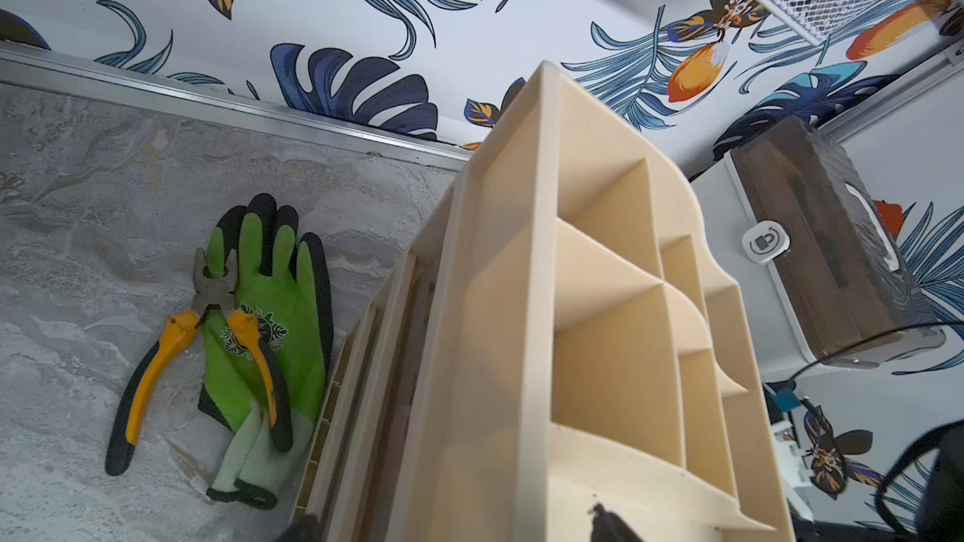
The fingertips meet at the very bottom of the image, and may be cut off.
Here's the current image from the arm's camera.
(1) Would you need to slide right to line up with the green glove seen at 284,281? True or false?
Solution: False
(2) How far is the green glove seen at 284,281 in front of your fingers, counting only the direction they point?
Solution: 25.1 centimetres
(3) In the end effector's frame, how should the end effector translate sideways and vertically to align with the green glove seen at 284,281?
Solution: 14.8 centimetres left; 4.2 centimetres down
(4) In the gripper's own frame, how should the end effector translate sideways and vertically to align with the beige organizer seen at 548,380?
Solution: 2.0 centimetres right; 3.4 centimetres up
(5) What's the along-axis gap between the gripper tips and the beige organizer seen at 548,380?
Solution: 1.2 centimetres
